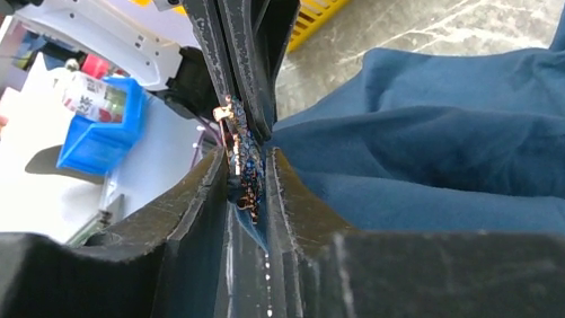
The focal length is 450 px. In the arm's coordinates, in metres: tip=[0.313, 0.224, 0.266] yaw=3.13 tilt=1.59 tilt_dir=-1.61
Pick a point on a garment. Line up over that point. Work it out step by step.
Garment: pixel (494, 142)
Spot straight below the gripper: (559, 311)
Gap right in the image: about 0.029 m (measured in the arm's xy plane; from this camera angle, the point appears left of the landing spot)
Gap up in the image: about 0.068 m
Image right, in the arm's axes = (cos(yaw), sin(yaw)) = (cos(3.13), sin(3.13)) = (-1.000, 0.012)
Image up, in the arm's axes = (-sin(yaw), cos(yaw)) = (-0.012, -1.000)
Move = gap right * image right + gap up * image up = 0.029 * (-1.000, 0.012) + 0.068 * (-0.012, -1.000) = (-0.030, -0.068) m
New position = tip + move = (0.313, 0.224) + (-0.030, -0.068) = (0.283, 0.156) m
Distance to move = sqrt((-0.030)^2 + (-0.068)^2) = 0.074 m
Lined up before moving (within 0.02 m)? 0.074 >= 0.02, so no
